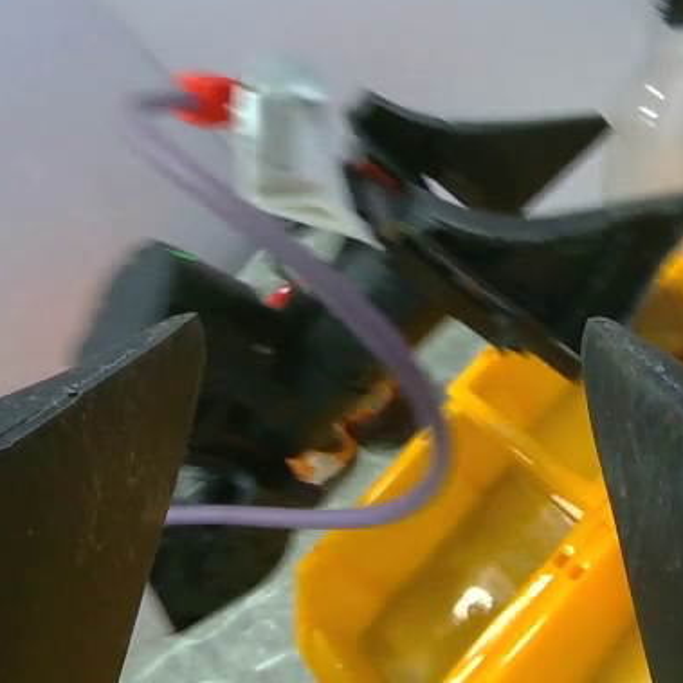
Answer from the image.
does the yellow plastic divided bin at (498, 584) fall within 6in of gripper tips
No.
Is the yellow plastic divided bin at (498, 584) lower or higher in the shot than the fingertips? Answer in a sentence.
The yellow plastic divided bin at (498, 584) is lower in the shot.
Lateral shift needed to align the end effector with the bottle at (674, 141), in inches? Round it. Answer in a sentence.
To line the gripper up with the bottle at (674, 141), it needs to move 6in right.
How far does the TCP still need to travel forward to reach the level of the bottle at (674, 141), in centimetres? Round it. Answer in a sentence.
Only counting the approach direction, the bottle at (674, 141) is forward of the fingertip plane by 22cm.
